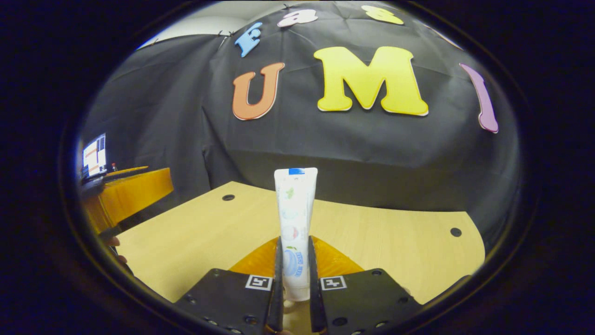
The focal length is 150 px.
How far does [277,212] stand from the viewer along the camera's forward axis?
1.433 feet

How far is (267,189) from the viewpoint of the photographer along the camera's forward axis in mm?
630

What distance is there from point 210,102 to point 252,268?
3.028ft

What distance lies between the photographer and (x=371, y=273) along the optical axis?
0.062 meters

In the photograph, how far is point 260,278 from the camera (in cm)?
6.3

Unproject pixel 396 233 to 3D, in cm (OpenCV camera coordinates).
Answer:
(25.7, 18.3, 29.9)

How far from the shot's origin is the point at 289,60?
461mm

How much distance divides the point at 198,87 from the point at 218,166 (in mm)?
597

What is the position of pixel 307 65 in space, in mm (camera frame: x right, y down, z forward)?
(36, -469, 436)

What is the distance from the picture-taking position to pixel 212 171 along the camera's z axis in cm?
78.2

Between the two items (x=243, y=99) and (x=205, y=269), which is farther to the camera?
(x=243, y=99)

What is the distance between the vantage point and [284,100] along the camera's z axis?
51.4 centimetres

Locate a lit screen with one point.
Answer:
(94, 156)

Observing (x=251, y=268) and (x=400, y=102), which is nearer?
(x=251, y=268)

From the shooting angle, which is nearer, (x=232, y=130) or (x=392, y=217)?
(x=392, y=217)

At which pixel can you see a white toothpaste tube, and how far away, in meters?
[295, 209], 0.117 meters

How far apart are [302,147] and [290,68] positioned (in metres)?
0.392

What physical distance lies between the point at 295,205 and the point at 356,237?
0.286m

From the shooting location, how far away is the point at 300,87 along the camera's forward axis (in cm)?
47.6

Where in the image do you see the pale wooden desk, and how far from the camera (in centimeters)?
(195,242), 27.0 centimeters
